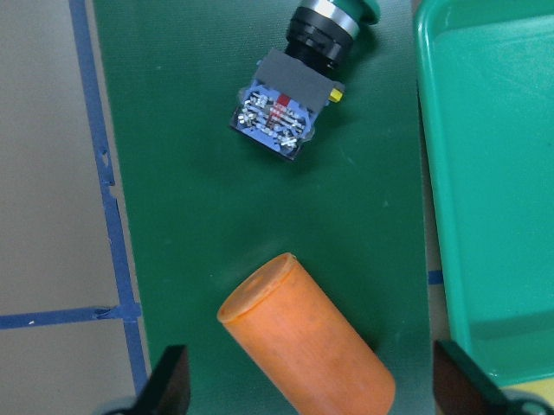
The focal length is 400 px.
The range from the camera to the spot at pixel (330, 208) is 20 centimetres.
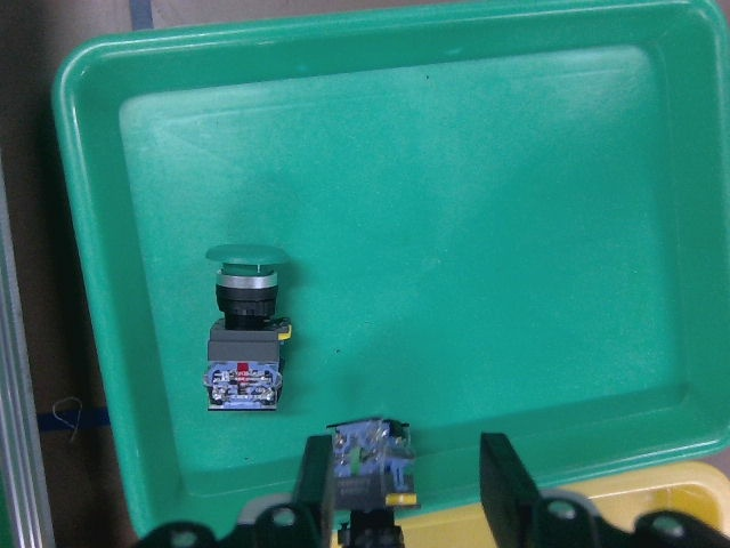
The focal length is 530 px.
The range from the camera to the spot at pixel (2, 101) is 25 centimetres.
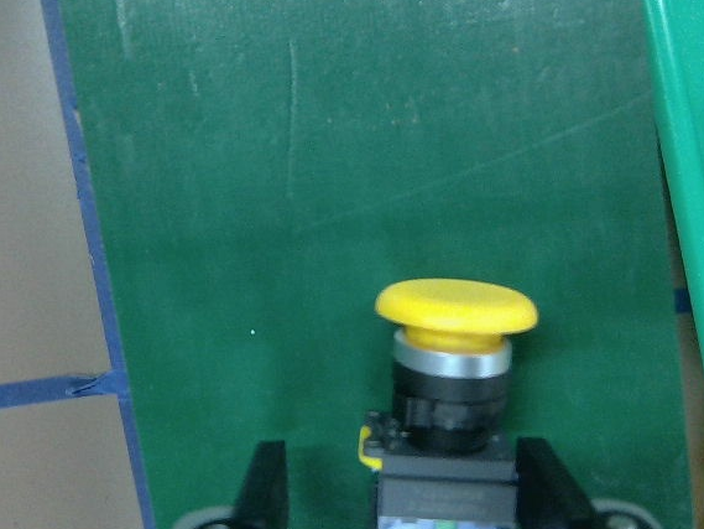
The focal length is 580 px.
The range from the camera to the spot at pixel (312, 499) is 16 centimetres.
